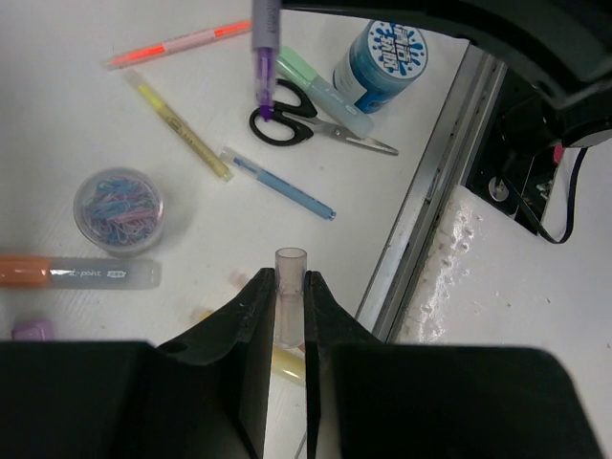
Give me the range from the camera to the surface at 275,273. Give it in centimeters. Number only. 14.8
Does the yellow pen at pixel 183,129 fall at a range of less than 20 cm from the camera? No
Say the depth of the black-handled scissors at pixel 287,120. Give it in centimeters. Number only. 34.5
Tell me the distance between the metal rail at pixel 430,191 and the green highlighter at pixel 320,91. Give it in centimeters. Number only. 15.8
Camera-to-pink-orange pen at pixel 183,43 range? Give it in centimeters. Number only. 32.5
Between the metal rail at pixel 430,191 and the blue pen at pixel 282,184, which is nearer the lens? blue pen
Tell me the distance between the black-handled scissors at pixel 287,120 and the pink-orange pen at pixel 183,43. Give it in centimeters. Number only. 11.2
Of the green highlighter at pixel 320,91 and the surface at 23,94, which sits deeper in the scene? green highlighter at pixel 320,91
